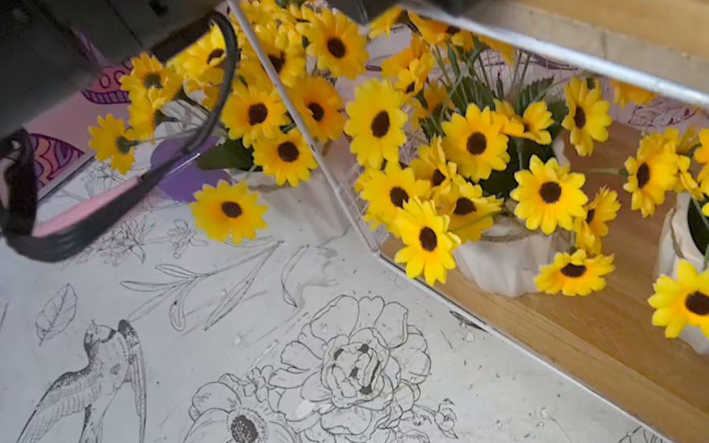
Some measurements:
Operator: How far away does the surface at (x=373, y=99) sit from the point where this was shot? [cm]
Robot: Approx. 26.6 cm.
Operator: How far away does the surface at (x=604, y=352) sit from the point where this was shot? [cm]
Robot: Approx. 30.9 cm.
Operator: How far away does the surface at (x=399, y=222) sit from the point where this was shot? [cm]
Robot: Approx. 26.0 cm.
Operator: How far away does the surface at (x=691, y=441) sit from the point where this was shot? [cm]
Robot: Approx. 26.2 cm.
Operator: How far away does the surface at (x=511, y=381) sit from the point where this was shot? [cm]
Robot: Approx. 33.7 cm.
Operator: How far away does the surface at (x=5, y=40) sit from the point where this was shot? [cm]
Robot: Approx. 13.1 cm.
